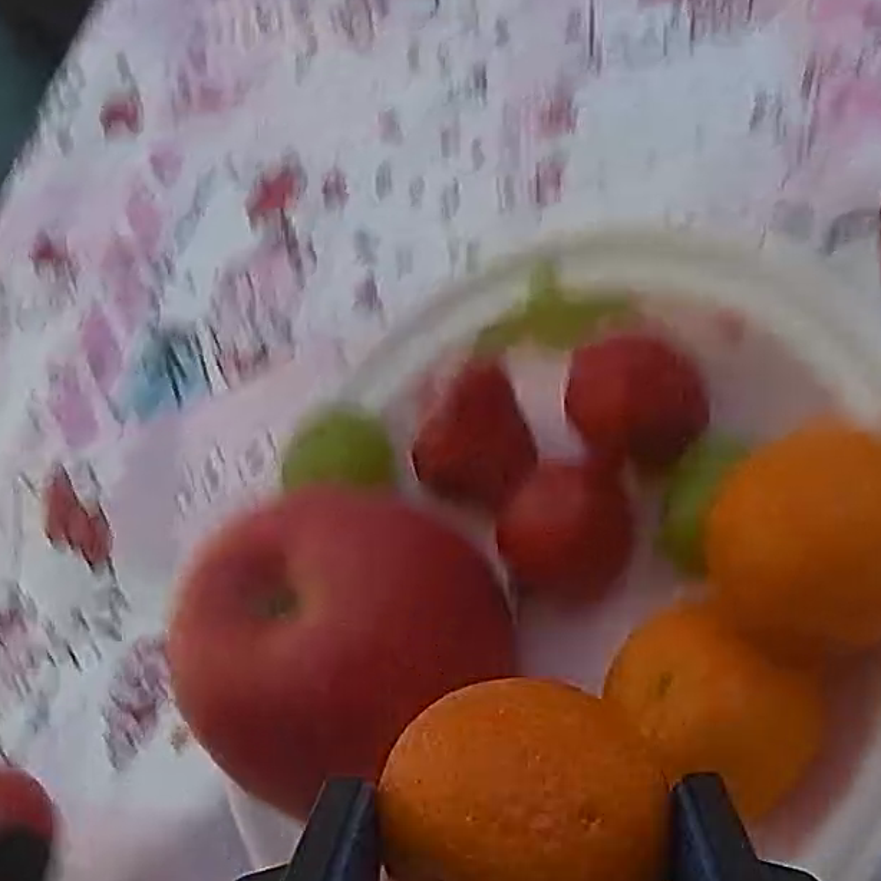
**Question:** Could you tell me the width of the small red fruit located at x=561, y=535? [centimetres]
**Answer:** around 3.1 centimetres

**Question:** Where along the depth axis is the apple located at x=323, y=613, counting from the camera? [centimetres]
**Answer:** around 17.7 centimetres

**Question:** Can you tell how far the small round orange citrus fruit located at x=825, y=543 is from the camera? [centimetres]
**Answer:** around 13.9 centimetres

**Question:** Let me know the depth of the small red fruit located at x=561, y=535. [centimetres]
**Answer:** around 20.0 centimetres

